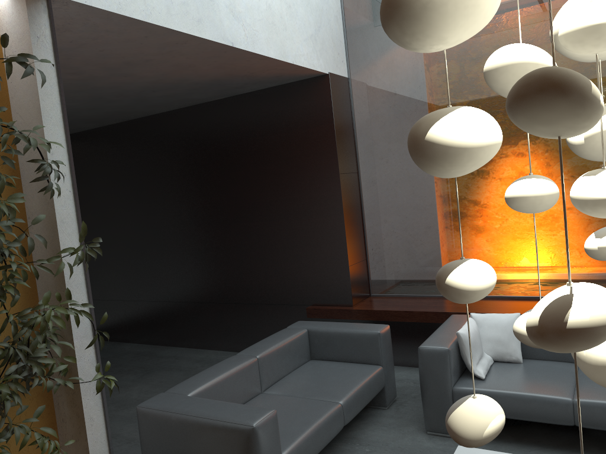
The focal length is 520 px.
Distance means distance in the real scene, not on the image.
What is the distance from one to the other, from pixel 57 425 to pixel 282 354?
5.89 ft

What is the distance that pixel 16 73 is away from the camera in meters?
2.67

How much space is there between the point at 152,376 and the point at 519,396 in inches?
154

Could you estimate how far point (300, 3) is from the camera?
193 inches

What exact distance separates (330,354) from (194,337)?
2.72 meters

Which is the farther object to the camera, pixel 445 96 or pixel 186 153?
pixel 186 153

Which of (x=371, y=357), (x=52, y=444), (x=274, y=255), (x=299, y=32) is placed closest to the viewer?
(x=52, y=444)

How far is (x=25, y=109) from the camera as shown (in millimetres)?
2673

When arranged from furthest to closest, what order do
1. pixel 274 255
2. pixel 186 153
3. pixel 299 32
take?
1. pixel 186 153
2. pixel 274 255
3. pixel 299 32

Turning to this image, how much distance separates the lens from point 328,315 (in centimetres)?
551

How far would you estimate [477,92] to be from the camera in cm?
504

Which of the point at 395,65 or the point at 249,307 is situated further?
the point at 249,307

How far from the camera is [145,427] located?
3.17m

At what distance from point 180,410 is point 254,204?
318 centimetres

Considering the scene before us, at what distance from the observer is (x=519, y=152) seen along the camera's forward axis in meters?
4.92

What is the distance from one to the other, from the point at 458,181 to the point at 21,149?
392cm

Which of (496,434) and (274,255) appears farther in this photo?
(274,255)

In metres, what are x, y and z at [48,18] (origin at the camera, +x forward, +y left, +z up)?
(2.67, 1.30, 1.06)

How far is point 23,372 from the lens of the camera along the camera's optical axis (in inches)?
91.8

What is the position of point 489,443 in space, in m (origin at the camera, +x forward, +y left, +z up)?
(3.60, -1.28, -1.49)

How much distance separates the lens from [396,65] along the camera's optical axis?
5413 mm

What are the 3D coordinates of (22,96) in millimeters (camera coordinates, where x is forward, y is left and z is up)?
(2674, 1431, 668)

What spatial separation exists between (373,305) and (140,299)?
3.37 m
